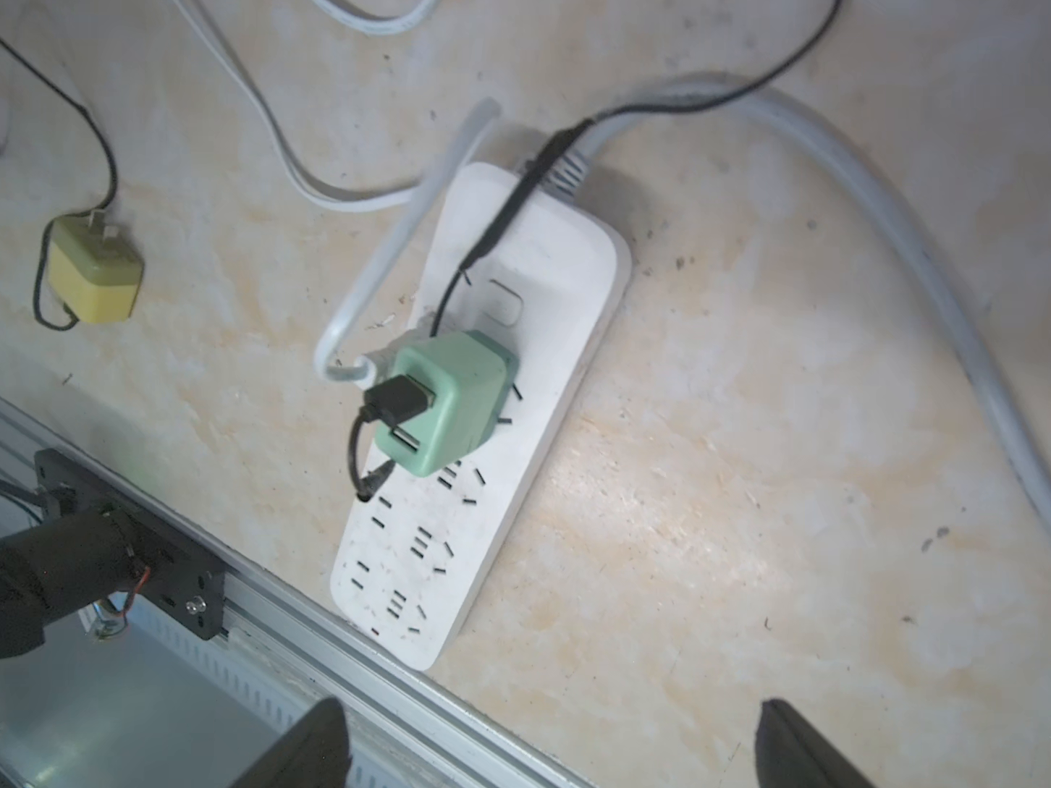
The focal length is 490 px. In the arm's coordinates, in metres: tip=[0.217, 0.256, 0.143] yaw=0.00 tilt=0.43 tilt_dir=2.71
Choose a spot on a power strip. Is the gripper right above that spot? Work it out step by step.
Power strip: pixel (467, 554)
Spot straight below the gripper: (671, 466)
Offset right in the image: about -0.085 m
Offset up in the image: about -0.044 m
Image right, in the arm's axes = (cos(yaw), sin(yaw)) = (cos(0.00), sin(0.00)) = (1.000, 0.000)
Image up, in the arm's axes = (-sin(yaw), cos(yaw)) = (0.000, 1.000)
Move = offset right * image right + offset up * image up = -0.085 * (1.000, 0.000) + (-0.044) * (0.000, 1.000) = (-0.085, -0.044) m
Goal = tip + move = (0.217, 0.256) + (-0.085, -0.044) = (0.132, 0.212) m
Distance to move = sqrt((-0.085)^2 + (-0.044)^2) = 0.096 m
Lined up (within 0.02 m)? 0.096 >= 0.02, so no
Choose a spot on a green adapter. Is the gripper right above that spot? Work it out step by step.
Green adapter: pixel (453, 397)
Spot straight below the gripper: (671, 466)
Offset right in the image: about -0.059 m
Offset up in the image: about 0.038 m
Image right, in the arm's axes = (cos(yaw), sin(yaw)) = (cos(0.00), sin(0.00)) = (1.000, 0.000)
Image up, in the arm's axes = (-sin(yaw), cos(yaw)) = (0.000, 1.000)
Move = offset right * image right + offset up * image up = -0.059 * (1.000, 0.000) + 0.038 * (0.000, 1.000) = (-0.059, 0.038) m
Goal = tip + move = (0.217, 0.256) + (-0.059, 0.038) = (0.158, 0.294) m
Distance to move = sqrt((-0.059)^2 + 0.038^2) = 0.070 m
Lined up (within 0.02 m)? 0.070 >= 0.02, so no
